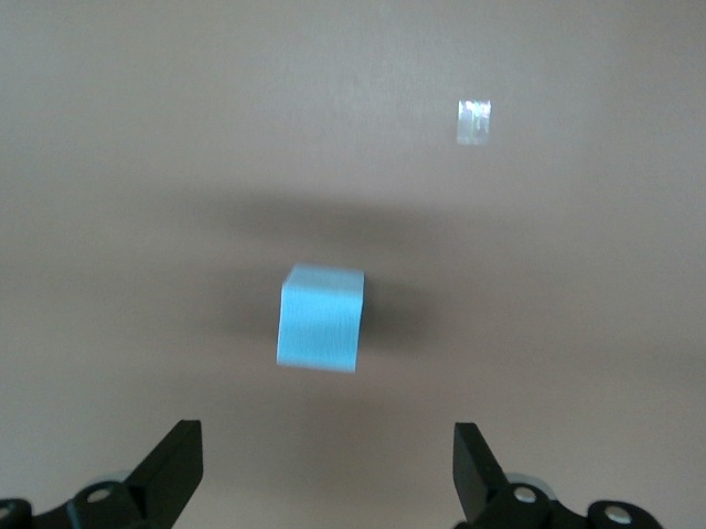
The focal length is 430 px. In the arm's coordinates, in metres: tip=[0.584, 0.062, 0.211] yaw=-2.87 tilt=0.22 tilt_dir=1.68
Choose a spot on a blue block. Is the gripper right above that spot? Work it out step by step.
Blue block: at (322, 298)
Where the gripper would land: (349, 289)
Offset right in the picture ≈ -0.019 m
Offset up in the picture ≈ -0.002 m
Picture right, in the arm's axes = (cos(yaw), sin(yaw)) = (cos(-2.87), sin(-2.87)) = (-0.963, -0.268)
Picture up, in the arm's axes = (-sin(yaw), cos(yaw)) = (0.268, -0.963)
Move = offset right × picture right + offset up × picture up = -0.019 × (-0.963, -0.268) + (-0.002) × (0.268, -0.963) = (0.018, 0.007) m
New position = tip + move = (0.584, 0.062) + (0.018, 0.007) = (0.602, 0.069) m
Length of the move = √(0.018² + 0.007²) = 0.019 m
Lined up (within 0.02 m)? 0.019 < 0.02, so yes
